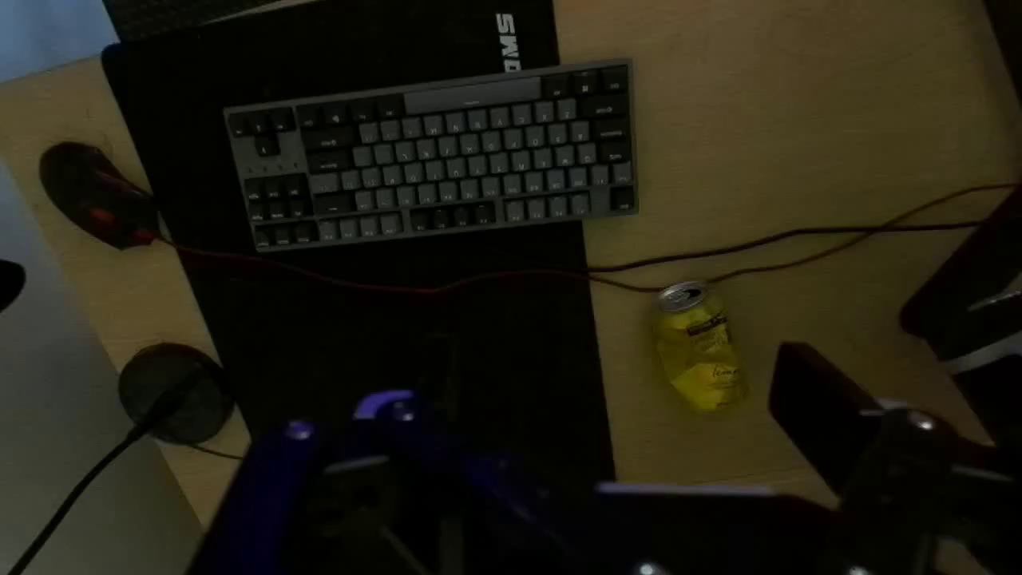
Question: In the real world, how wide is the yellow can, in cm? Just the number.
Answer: 7

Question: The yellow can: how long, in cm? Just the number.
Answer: 13

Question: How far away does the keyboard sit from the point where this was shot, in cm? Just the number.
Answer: 53

